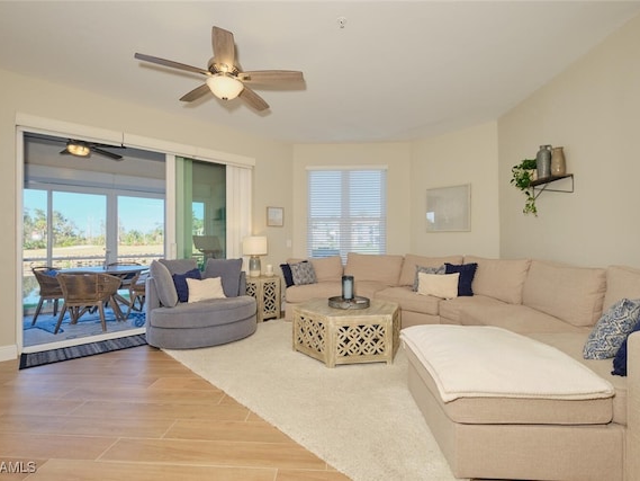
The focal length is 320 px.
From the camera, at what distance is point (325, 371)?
2.85 meters

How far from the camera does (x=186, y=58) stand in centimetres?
293

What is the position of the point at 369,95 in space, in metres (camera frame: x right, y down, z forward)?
(0.56, -1.65, 3.69)

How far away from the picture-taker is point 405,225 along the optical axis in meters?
5.59

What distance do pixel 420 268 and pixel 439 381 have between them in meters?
2.90

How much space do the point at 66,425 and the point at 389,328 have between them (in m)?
2.46

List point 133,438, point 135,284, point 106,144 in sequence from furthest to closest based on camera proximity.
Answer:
point 135,284 → point 106,144 → point 133,438

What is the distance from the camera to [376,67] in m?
3.07

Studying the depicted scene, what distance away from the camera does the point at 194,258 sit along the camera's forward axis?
4580 mm

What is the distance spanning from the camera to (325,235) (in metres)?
5.73

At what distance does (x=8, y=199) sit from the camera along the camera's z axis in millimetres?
3198

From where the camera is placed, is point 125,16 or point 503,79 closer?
point 125,16

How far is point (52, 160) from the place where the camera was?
5545 millimetres

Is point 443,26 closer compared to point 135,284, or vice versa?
point 443,26

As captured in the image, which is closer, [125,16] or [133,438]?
[133,438]

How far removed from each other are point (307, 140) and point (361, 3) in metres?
3.21

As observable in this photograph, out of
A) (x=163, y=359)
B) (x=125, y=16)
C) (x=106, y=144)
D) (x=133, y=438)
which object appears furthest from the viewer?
(x=106, y=144)

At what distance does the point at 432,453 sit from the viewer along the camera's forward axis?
1.73 m

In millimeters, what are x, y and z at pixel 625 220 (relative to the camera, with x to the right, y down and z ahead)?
(2468, -163, 2625)

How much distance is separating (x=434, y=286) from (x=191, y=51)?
3.57 meters

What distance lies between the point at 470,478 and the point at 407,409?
65cm

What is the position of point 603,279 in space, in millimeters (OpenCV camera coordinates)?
(2232, 311, 2561)

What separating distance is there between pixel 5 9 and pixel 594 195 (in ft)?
16.2
